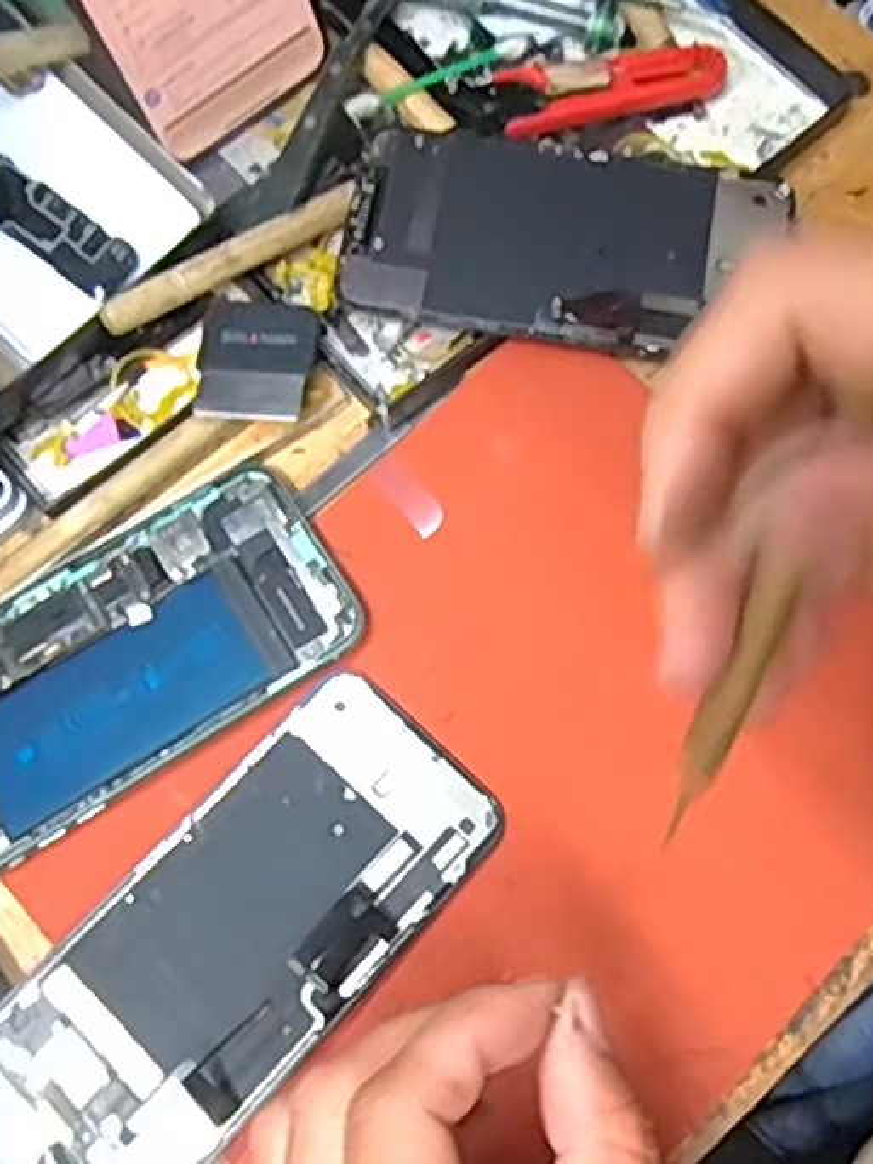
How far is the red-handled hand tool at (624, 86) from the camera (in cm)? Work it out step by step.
Opposite edges: (505, 123), (726, 80)
Actual span parallel to the image plane ≈ 8.1 cm
Span in pixels = √((726 − 505)² + (123 − 80)²) = 225 px
Focal length ≈ 1050 px
Depth = focal length × actual span ÷ span in pixels = 1050 × 8.1 ÷ 225 = 37.8 cm
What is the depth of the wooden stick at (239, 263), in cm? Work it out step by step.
Opposite edges: (101, 323), (352, 200)
Actual span parallel to the image plane ≈ 9.2 cm
Span in pixels = √((352 − 101)² + (323 − 200)²) = 280 px
Depth = focal length × actual span ÷ span in pixels = 1050 × 9.2 ÷ 280 = 34.5 cm
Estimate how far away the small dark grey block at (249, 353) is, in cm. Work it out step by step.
Opposite edges: (196, 362), (317, 362)
Actual span parallel to the image plane ≈ 4.0 cm
Span in pixels = 317 − 196 = 121 px
Depth = focal length × actual span ÷ span in pixels = 1050 × 4.0 ÷ 121 = 34.7 cm
